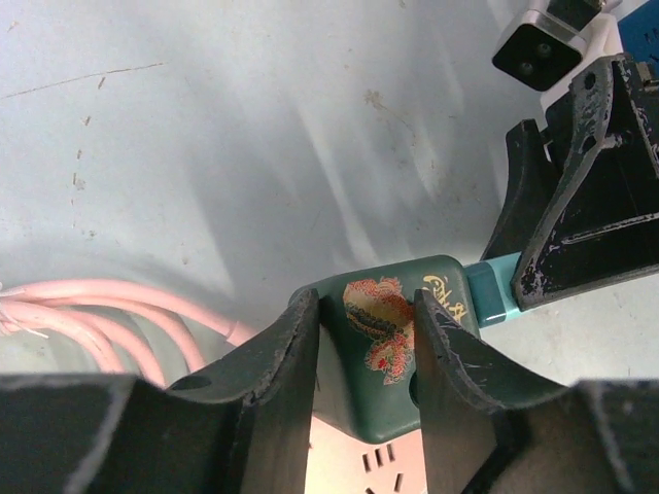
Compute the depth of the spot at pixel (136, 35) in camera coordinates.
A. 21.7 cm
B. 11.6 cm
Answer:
A
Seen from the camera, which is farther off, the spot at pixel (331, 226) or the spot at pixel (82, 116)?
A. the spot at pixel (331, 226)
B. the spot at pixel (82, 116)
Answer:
A
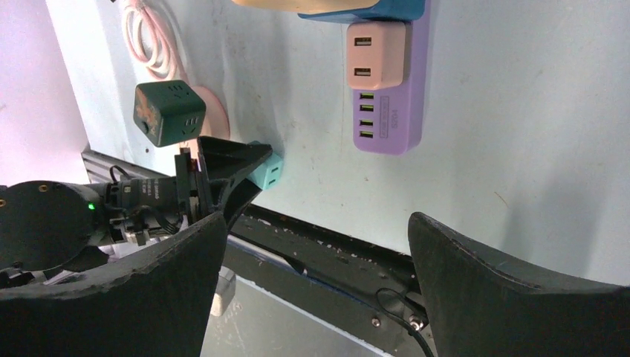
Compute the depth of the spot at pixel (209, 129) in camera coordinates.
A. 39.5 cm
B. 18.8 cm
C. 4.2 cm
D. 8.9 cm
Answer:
A
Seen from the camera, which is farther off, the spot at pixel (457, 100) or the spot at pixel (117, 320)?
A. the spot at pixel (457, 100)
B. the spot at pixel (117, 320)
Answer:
A
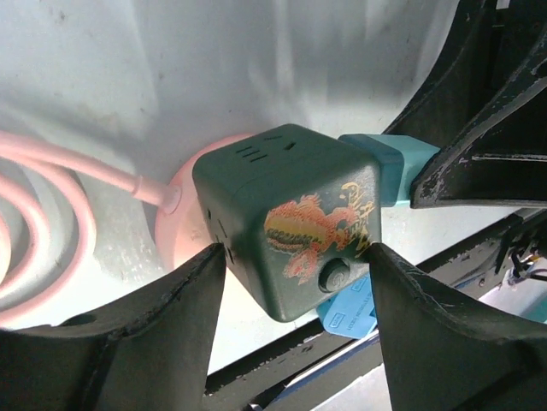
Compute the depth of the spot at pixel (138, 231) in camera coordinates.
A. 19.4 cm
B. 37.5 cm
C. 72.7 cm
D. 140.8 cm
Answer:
A
